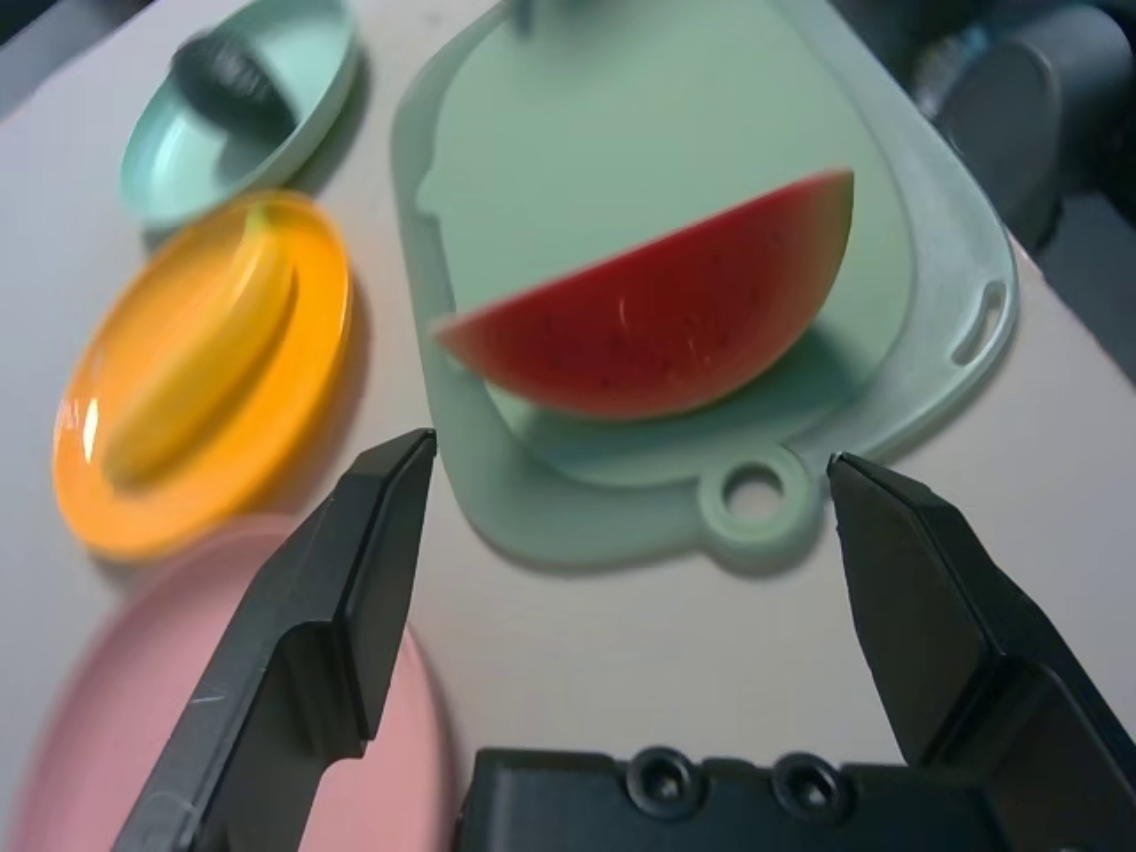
est. length of the watermelon at (664, 327): 0.113 m
